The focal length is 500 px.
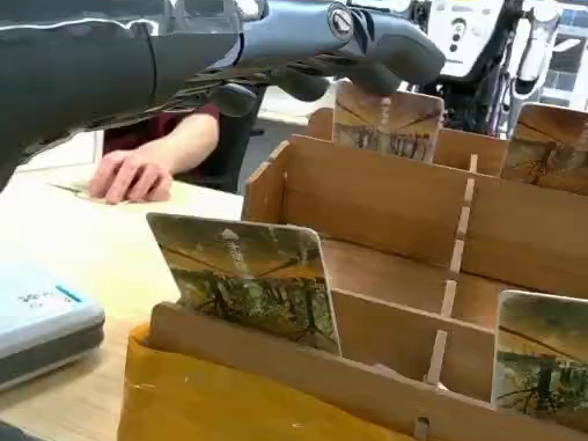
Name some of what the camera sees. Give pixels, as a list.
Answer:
- card (245, 276)

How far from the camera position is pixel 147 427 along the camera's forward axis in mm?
160

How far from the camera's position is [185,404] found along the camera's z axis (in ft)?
0.512

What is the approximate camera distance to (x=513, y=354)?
0.411 feet

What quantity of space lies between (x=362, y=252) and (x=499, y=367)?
0.390 feet

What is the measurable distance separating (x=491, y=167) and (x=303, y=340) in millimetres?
140

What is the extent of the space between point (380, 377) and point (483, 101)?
208.0 cm

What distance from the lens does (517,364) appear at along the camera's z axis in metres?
0.126

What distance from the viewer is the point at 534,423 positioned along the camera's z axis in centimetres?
12.5

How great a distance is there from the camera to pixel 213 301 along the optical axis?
0.156 metres

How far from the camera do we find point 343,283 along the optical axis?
0.221 metres

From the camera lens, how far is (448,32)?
1920 millimetres

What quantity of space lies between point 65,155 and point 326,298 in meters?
0.598

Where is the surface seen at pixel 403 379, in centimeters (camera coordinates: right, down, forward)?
(3.0, 4.4, 13.6)

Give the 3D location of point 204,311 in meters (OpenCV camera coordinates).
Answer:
(-0.028, 0.029, 0.159)
